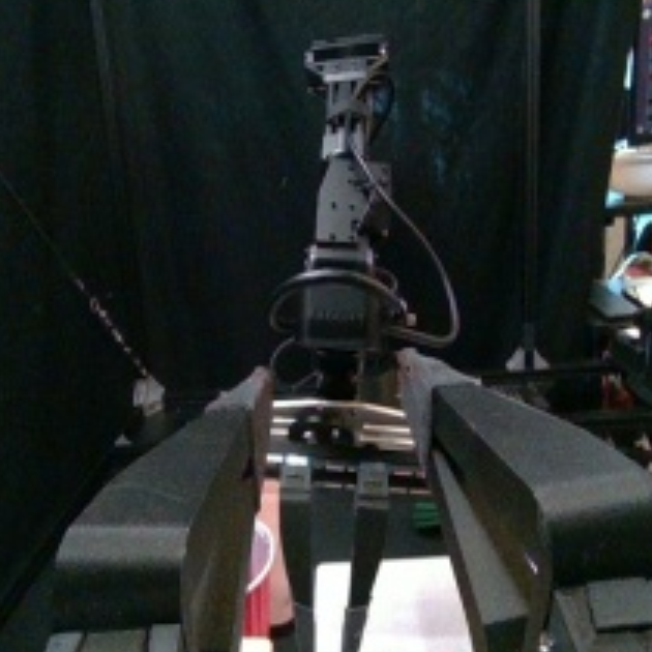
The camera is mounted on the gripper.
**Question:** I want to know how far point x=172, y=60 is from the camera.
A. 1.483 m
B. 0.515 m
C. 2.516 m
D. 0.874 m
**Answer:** D

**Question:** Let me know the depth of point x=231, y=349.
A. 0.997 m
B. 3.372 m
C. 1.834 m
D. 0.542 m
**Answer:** A

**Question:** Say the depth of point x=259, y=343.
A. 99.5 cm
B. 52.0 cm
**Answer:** A

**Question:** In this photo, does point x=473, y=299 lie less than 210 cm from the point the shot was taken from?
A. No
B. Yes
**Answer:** B

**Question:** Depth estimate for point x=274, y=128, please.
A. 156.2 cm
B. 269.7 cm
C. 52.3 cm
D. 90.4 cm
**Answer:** D

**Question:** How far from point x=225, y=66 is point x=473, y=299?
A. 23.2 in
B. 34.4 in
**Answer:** A

